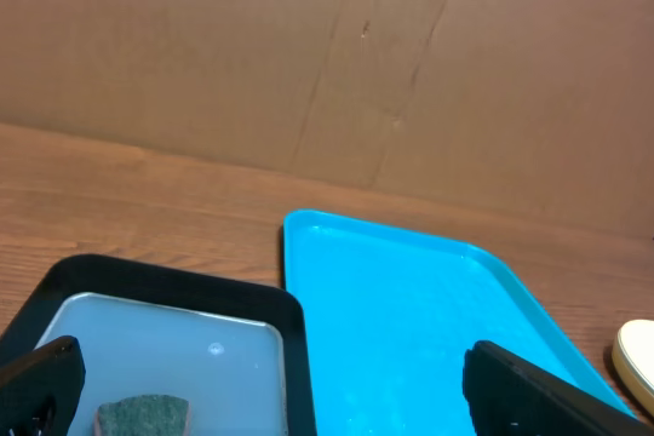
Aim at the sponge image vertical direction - Down.
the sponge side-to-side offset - Left: 0.07 meters.
